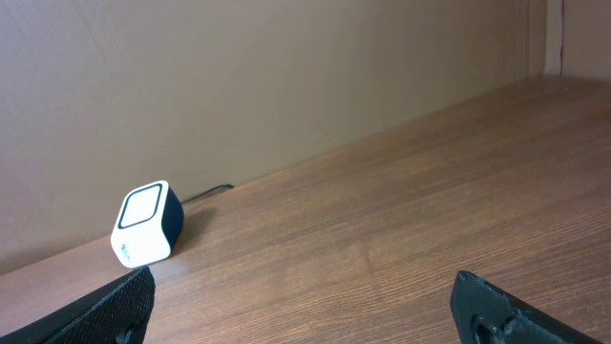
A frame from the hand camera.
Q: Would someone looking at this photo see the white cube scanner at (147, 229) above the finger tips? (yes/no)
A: yes
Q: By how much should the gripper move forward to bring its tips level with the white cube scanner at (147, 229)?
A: 31.5cm
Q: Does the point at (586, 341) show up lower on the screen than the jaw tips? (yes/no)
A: yes
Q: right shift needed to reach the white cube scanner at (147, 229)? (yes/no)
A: no
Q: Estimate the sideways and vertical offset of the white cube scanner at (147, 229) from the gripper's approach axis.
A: left 23.8cm and down 20.4cm
